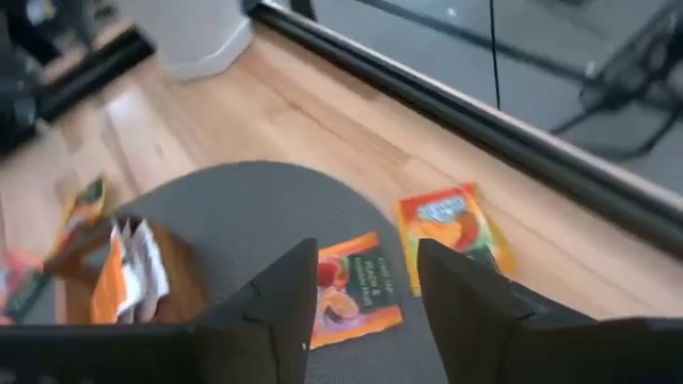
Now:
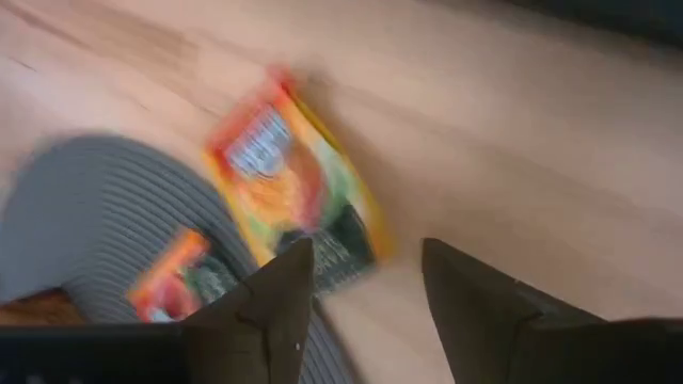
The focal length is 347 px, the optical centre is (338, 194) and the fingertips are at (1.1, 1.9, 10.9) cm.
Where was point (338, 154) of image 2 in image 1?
[488, 226]
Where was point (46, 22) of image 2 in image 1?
[307, 112]
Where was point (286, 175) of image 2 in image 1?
[453, 224]
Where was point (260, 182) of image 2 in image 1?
[433, 224]
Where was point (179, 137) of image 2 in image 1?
[380, 194]
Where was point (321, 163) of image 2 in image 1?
[480, 224]
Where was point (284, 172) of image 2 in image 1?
[452, 223]
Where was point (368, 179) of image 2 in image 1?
[502, 242]
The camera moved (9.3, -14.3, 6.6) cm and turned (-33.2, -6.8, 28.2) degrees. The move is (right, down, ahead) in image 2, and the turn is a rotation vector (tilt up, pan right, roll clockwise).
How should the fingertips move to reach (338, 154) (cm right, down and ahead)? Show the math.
Match in image 1: (488, 226)
Lens distortion: small
Without the rotation = (488, 226) rotated by (33.2, 6.8, -28.2) degrees = (515, -103)
Disparity in y = -103 - 154 = -257 px
Pixels from centre = -103 - 194 = -297 px
Depth = (focal length * move down - pixels from centre * move ahead) / disparity = (347 * (-14.3) - (-297) * 6.6) / (-257) = (-4962.1 - (-1960.2)) / (-257) = -3001.9 / (-257) = 11.7 cm
Right of the camera = (x - centre x) * depth / focal length = (338 - 338) * 11.7 / 347 = 0.0 cm
Down from the camera = (y - centre y) * depth / focal length = (154 - 194) * 11.7 / 347 = -1.3 cm
From the fingertips = (right, down, depth) - fingertips = (0.0, -1.3, 11.7) - (1.1, 1.9, 10.9) = (-1.1, -3.2, 0.8) cm
Between the fingers? no
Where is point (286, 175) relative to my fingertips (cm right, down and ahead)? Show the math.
Match in image 1: (453, 224)
Lens distortion: small
Without the rotation = (453, 224) rotated by (33.2, 6.8, -28.2) degrees = (471, -79)
Disparity in y = -79 - 175 = -254 px
Pixels from centre = -79 - 194 = -273 px
Depth = (focal length * move down - pixels from centre * move ahead) / disparity = (347 * (-14.3) - (-273) * 6.6) / (-254) = (-4962.1 - (-1801.8)) / (-254) = -3160.3 / (-254) = 12.4 cm
Right of the camera = (x - centre x) * depth / focal length = (286 - 338) * 12.4 / 347 = -1.9 cm
Down from the camera = (y - centre y) * depth / focal length = (175 - 194) * 12.4 / 347 = -0.7 cm
From the fingertips = (right, down, depth) - fingertips = (-1.9, -0.7, 12.4) - (1.1, 1.9, 10.9) = (-3.0, -2.6, 1.5) cm
Between the fingers? no
